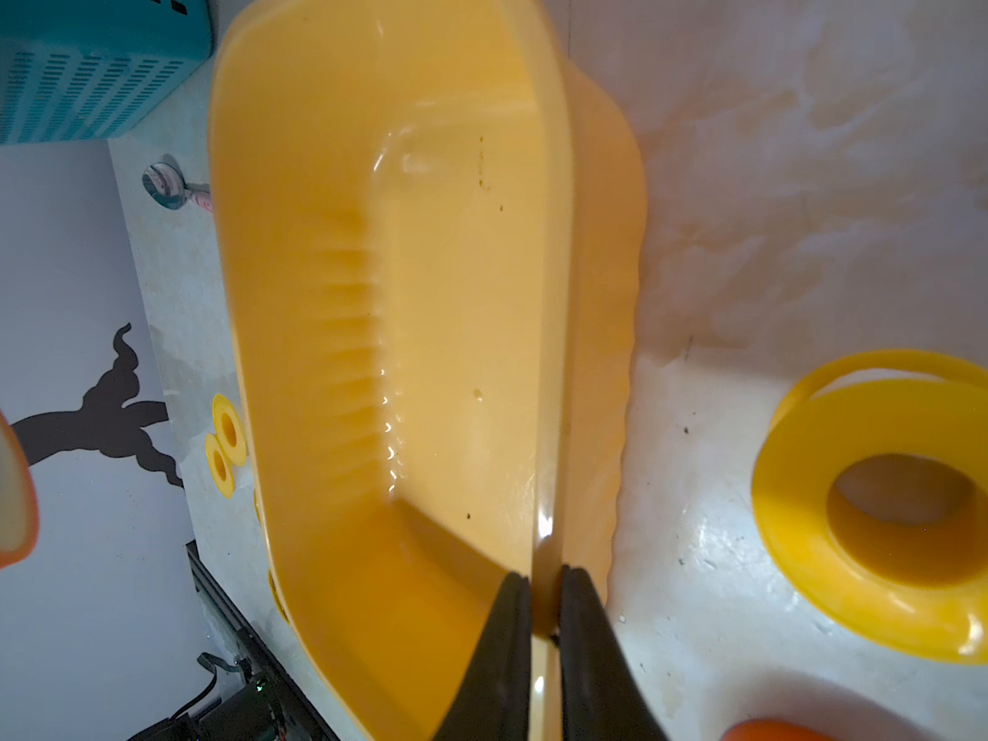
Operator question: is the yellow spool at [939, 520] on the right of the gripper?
yes
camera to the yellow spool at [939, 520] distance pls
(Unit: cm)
10.1 centimeters
